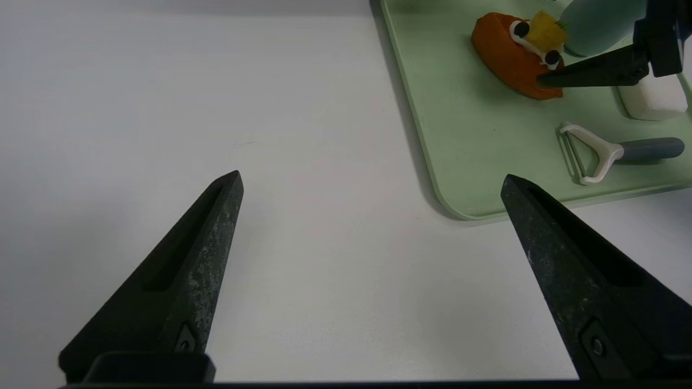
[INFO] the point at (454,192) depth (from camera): 31 cm
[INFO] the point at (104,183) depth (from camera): 24 cm
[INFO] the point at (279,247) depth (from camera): 26 cm
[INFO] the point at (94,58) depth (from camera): 27 cm
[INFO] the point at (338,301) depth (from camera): 25 cm
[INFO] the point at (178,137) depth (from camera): 27 cm
